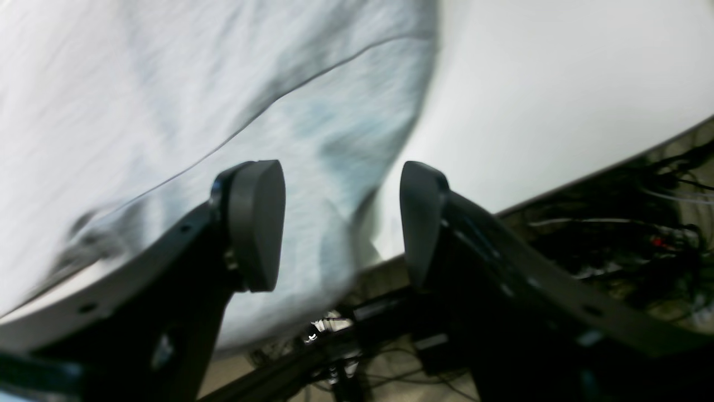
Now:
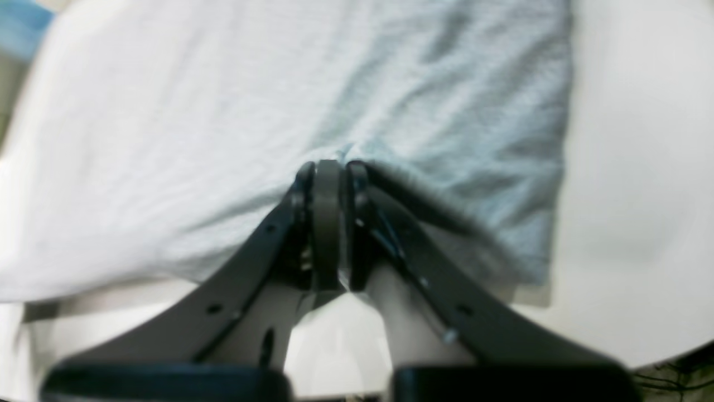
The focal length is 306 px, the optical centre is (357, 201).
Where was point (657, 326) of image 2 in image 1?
[492, 186]
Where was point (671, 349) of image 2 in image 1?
[506, 203]
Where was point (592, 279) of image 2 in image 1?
[436, 157]
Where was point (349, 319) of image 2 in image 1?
hidden
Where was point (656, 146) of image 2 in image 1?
[475, 26]
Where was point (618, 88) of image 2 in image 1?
out of view
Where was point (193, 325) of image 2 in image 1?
on the gripper
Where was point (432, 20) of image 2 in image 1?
out of view
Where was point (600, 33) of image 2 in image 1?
out of view
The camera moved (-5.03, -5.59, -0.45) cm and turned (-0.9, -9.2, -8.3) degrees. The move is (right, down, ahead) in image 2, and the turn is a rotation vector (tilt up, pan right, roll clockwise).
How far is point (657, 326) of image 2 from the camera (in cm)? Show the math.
Match in image 1: (492, 186)
Lens distortion: small
With the camera's turn undone = (492, 186) rotated by (0.9, 9.2, 8.3) degrees = (557, 205)
Disparity in y = 205 − 326 = -121 px
Pixels from centre = 205 − 201 = 4 px
Depth = (focal length × move down − pixels from centre × move ahead) ÷ disparity = (306 × (-5.59) − 4 × (-0.45)) ÷ (-121) = (-1710.54 − (-1.8)) ÷ (-121) = -1708.74 ÷ (-121) = 14.1 cm
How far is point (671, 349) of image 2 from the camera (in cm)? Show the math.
Match in image 1: (506, 203)
Lens distortion: too large to triangulate
Depth by eye ≈ 13.4 cm
